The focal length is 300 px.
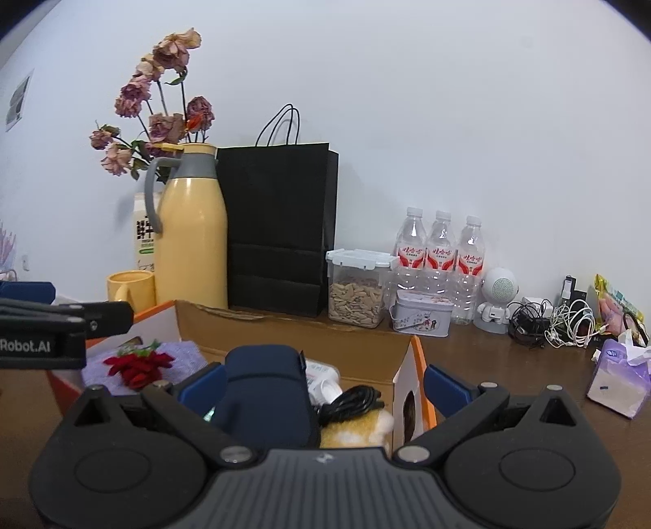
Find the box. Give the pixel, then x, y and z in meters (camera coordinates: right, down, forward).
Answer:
(285, 329), at (-0.050, 0.044, 0.365)

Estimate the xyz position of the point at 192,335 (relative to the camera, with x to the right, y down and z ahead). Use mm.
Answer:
(-191, 59, 398)

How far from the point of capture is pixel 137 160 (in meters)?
0.525

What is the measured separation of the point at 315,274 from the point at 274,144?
32.7 centimetres

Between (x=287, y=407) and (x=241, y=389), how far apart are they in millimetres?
38

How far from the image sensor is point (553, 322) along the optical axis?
20.47 inches

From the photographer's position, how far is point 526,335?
20.58 inches

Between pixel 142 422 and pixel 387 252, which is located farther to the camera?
pixel 387 252

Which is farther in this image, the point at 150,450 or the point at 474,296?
the point at 474,296

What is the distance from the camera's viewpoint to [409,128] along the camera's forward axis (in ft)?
1.828

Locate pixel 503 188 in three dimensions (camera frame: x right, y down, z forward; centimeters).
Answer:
(38.3, -22.8, 54.5)

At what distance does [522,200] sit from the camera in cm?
54.1

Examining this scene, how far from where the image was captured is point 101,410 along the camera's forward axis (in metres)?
0.066

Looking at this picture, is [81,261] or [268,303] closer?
[268,303]

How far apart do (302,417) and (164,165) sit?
17.47 inches

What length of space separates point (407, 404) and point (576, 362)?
424 mm

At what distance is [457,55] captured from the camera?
477mm

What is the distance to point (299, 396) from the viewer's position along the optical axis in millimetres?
205
